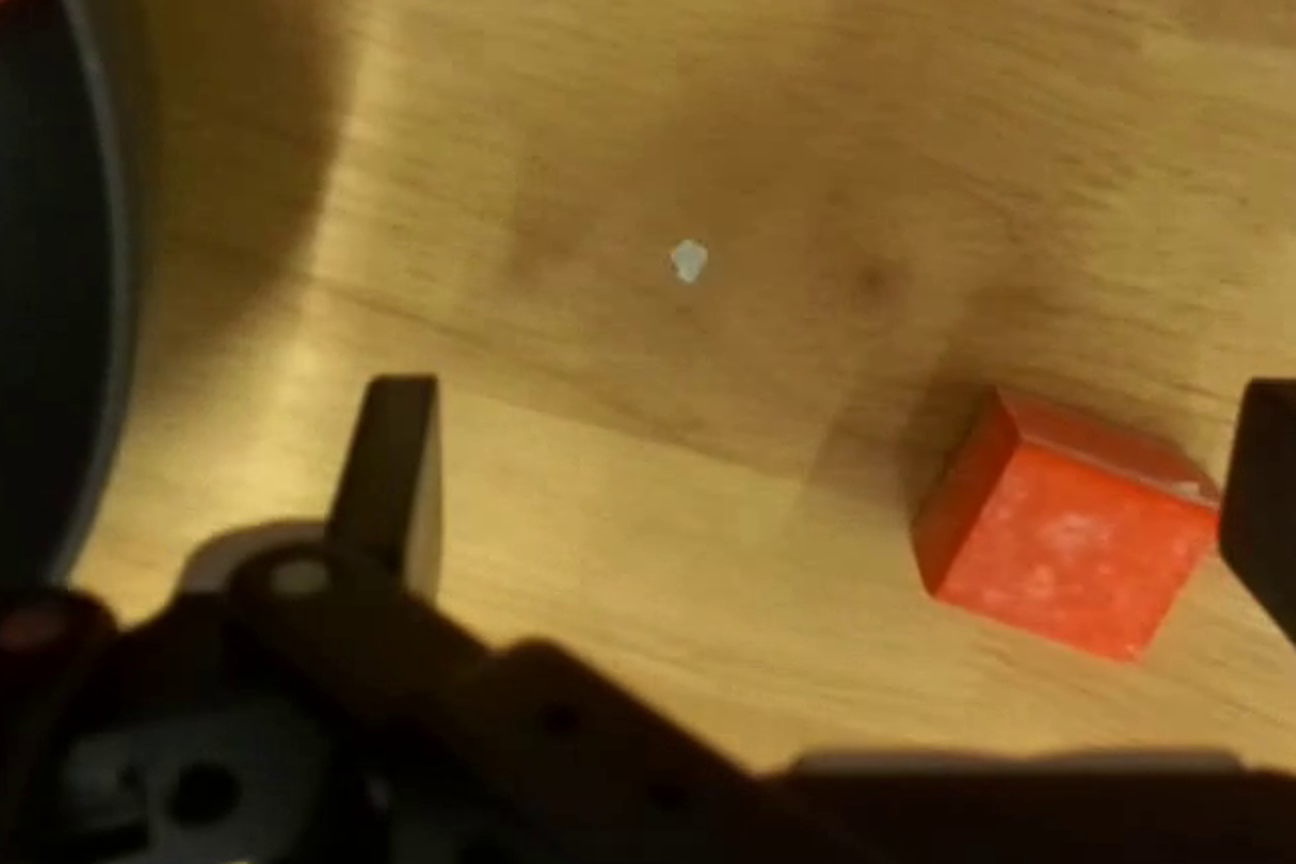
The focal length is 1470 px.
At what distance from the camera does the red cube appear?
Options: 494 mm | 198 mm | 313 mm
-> 198 mm
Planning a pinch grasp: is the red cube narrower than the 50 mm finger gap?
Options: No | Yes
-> Yes
